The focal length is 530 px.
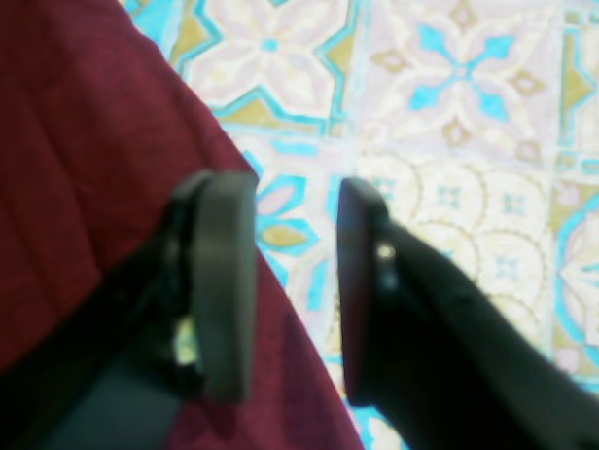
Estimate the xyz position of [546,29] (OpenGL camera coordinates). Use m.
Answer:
(0.115, 0.091, -0.256)

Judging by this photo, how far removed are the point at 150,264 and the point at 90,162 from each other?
144 millimetres

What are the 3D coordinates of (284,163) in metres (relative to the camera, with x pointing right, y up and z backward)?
(-0.007, 0.026, -0.228)

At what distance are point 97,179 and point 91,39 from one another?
2.48 inches

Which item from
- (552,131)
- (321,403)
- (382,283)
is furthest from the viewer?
(552,131)

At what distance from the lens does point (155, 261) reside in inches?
3.40

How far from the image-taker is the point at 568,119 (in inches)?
9.62

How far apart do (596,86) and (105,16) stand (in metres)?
0.223

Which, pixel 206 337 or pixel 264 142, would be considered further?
pixel 264 142

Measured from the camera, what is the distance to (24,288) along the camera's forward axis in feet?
0.656

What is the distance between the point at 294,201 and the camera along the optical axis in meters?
0.224

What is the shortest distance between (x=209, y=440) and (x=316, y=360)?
4.9cm

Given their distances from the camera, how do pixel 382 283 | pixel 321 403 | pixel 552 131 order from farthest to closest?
pixel 552 131 → pixel 321 403 → pixel 382 283

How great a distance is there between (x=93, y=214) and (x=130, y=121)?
0.134 ft

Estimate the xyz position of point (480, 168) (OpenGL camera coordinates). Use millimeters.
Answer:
(78, 24, -234)

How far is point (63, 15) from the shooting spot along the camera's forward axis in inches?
9.00

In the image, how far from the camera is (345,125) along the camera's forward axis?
235 millimetres

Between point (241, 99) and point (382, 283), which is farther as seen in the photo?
point (241, 99)

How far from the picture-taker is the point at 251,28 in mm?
244

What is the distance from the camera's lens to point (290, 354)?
0.202 m

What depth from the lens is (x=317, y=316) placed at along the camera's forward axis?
21.2 cm

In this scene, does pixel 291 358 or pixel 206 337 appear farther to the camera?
pixel 291 358
